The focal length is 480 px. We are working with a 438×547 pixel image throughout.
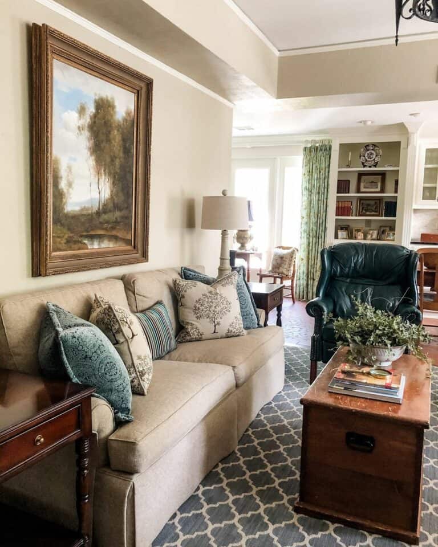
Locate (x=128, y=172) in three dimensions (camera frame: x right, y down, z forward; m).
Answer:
(-0.58, -0.64, 3.03)

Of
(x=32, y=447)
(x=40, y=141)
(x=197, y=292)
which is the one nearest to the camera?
(x=32, y=447)

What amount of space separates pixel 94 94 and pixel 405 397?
2.25 metres

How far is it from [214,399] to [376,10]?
272 cm

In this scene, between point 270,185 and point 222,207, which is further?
point 270,185

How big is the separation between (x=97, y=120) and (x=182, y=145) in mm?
1073

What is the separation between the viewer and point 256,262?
767cm

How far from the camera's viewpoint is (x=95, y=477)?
5.87ft

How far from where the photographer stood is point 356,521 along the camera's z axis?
2012 millimetres

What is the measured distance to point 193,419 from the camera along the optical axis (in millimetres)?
2129

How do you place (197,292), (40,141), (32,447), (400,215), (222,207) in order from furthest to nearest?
(400,215), (222,207), (197,292), (40,141), (32,447)

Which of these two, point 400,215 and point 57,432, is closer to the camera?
point 57,432

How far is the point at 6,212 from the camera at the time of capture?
2.23 metres

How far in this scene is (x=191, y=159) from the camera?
3.85 m

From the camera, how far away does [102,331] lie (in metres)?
2.18

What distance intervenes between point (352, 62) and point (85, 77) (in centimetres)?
224

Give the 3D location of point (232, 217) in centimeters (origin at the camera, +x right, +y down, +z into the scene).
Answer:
(10, -42, 363)

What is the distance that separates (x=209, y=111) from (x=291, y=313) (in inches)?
121

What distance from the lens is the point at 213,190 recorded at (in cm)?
427

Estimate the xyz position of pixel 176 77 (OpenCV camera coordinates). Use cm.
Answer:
(-31, -145, 352)

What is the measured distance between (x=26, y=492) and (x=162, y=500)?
54 cm

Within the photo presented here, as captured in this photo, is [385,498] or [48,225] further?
[48,225]

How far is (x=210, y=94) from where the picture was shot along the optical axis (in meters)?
4.03
